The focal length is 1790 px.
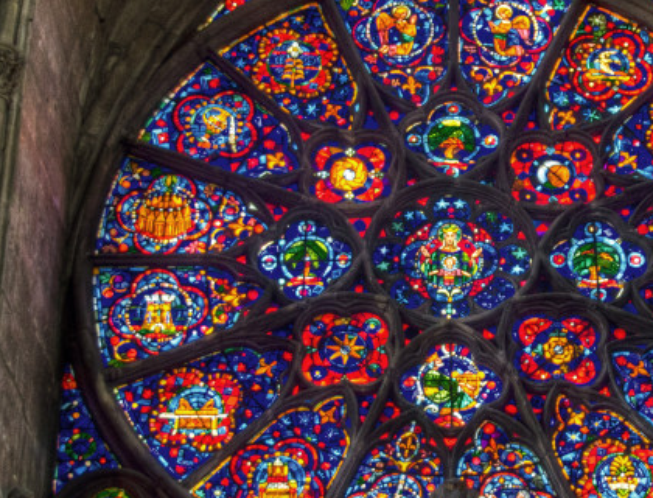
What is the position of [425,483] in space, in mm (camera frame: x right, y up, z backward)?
(611, -1448, -11082)

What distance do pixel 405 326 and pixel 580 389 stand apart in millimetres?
1213

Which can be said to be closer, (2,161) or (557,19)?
(2,161)

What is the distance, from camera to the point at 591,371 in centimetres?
1135

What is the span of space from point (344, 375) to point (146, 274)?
1489 millimetres

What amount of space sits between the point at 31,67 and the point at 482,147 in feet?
10.5

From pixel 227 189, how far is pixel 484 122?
1.82 metres

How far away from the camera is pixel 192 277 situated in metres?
11.8

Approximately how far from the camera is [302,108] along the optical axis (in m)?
12.4

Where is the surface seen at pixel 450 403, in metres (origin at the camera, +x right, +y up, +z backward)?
(0.78, -0.98, -11.30)

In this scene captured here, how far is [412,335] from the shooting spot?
11555 millimetres

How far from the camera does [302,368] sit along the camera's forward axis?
1141 centimetres

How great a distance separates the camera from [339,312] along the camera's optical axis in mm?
11583

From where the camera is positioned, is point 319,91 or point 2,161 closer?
point 2,161

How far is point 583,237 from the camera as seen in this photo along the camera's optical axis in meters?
11.8

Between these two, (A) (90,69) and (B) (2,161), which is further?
(A) (90,69)

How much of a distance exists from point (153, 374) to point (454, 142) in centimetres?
262

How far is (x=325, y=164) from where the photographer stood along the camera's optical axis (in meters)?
12.2

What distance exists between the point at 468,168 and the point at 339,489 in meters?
2.47

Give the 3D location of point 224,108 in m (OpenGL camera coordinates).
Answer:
(-0.70, 0.97, -12.44)

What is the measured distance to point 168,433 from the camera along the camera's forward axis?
11.3 metres
